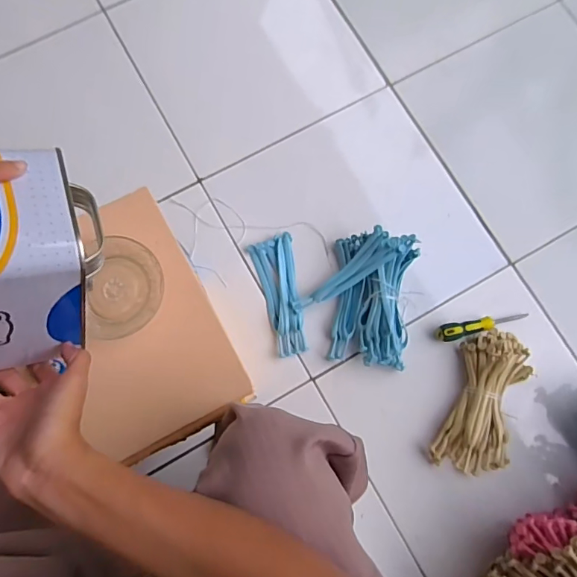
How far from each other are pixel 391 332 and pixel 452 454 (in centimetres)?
20.6

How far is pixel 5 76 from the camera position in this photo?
84.0cm

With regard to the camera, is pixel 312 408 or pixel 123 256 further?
pixel 312 408

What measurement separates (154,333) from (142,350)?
0.021m

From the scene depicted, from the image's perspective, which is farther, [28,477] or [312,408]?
[312,408]

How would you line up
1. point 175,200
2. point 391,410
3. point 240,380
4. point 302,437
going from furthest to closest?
point 175,200
point 391,410
point 240,380
point 302,437

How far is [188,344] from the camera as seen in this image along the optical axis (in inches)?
19.84

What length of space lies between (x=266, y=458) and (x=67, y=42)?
860 millimetres

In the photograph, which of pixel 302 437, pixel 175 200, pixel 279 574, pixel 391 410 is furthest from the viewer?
pixel 175 200

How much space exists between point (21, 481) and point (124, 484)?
68 mm

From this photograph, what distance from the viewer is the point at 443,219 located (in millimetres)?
806

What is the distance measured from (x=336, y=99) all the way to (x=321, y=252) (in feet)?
1.021

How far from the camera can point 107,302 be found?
0.515 meters

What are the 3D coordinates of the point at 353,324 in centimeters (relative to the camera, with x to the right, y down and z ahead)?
(10.5, 5.8, 73.7)

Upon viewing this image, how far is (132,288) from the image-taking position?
1.705ft

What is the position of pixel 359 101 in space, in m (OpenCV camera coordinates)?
(0.131, -0.345, 0.843)

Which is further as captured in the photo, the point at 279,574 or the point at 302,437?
the point at 302,437

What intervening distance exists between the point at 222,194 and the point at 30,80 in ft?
1.390

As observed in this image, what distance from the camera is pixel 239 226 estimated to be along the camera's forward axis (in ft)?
2.601

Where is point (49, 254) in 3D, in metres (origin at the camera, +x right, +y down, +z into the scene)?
(-0.151, -0.021, 0.288)

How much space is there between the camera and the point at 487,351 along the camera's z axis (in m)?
0.705

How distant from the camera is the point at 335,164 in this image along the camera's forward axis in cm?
82.2

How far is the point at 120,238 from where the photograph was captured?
20.05 inches
